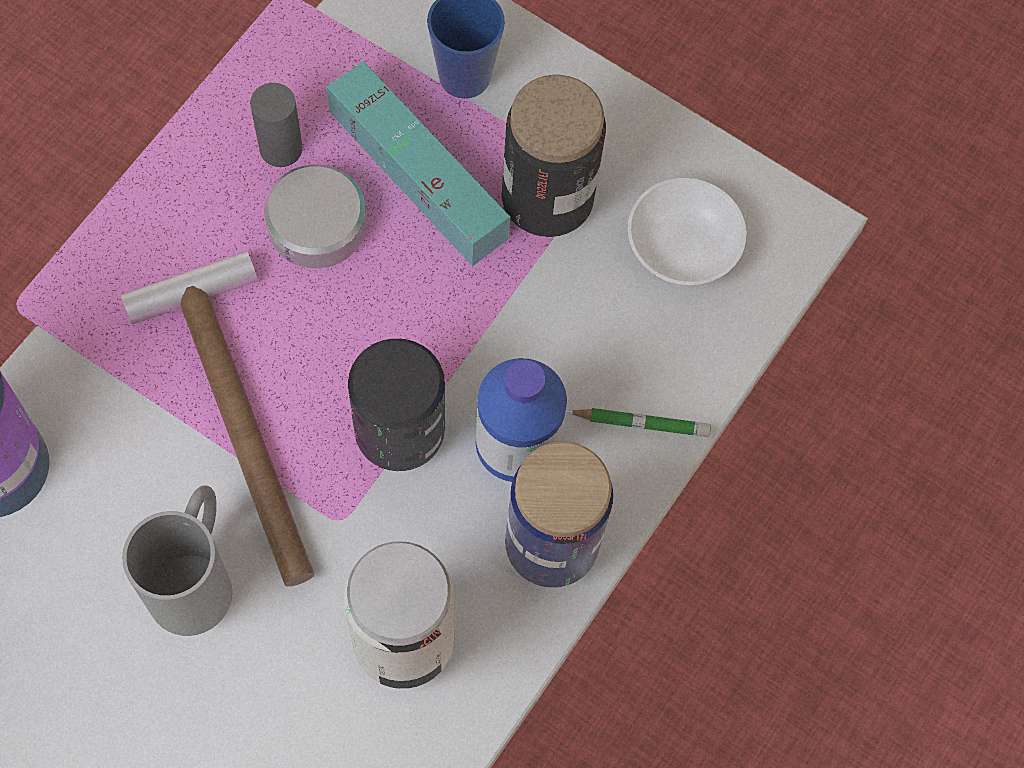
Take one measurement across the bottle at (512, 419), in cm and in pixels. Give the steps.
True size ~ 6.6 cm
Opposite edges: (477, 417), (563, 422)
Apparent size = sqrt((563 - 477)**2 + (422 - 417)**2) = 86 px
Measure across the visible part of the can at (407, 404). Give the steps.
True size ~ 7.1 cm
Opposite edges: (350, 404), (444, 404)
Apparent size = 444 - 350 = 94 px
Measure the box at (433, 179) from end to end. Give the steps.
True size ~ 20.2 cm
Opposite edges: (339, 77), (496, 247)
Apparent size = sqrt((496 - 339)**2 + (247 - 77)**2) = 231 px
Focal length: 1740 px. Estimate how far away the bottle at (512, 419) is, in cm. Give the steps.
Depth = focal length * true size / apparent size = 1740 * 6.6 / 86 = 133.5 cm
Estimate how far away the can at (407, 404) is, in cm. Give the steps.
Depth = focal length * true size / apparent size = 1740 * 7.1 / 94 = 131.4 cm
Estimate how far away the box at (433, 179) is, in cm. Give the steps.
Depth = focal length * true size / apparent size = 1740 * 20.2 / 231 = 152.2 cm
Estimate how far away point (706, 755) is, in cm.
215.3
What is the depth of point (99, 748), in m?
1.325
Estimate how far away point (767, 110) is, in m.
2.493
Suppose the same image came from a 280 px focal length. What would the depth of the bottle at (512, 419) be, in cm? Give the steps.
Depth = focal length * true size / apparent size = 280 * 6.6 / 86 = 21.5 cm
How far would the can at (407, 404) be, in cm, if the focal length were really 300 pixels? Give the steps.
Depth = focal length * true size / apparent size = 300 * 7.1 / 94 = 22.7 cm
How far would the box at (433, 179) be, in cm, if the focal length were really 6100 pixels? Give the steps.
Depth = focal length * true size / apparent size = 6100 * 20.2 / 231 = 533.4 cm
